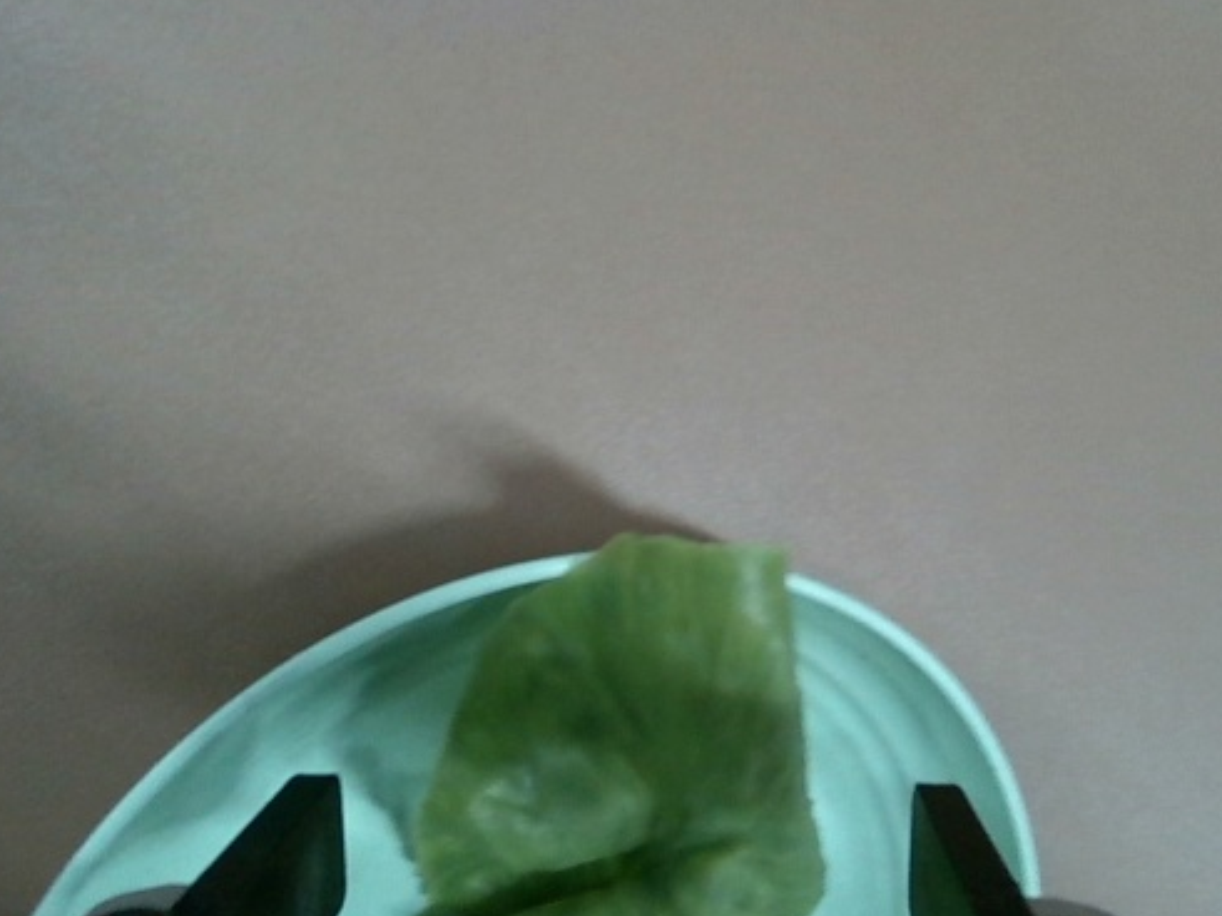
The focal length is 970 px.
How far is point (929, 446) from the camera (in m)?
0.212
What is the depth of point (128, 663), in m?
0.154
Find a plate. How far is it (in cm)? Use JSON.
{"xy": [359, 708], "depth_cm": 16.1}
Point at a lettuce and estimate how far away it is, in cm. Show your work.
Location: (613, 837)
Edges: (429, 792), (805, 792)
Apparent size = 805 - 429 = 376 px
Real size ≈ 6.2 cm
Distance from the camera = focal length × real size / apparent size = 970 × 6.2 / 376 = 16.0 cm
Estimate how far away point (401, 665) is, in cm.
16.1
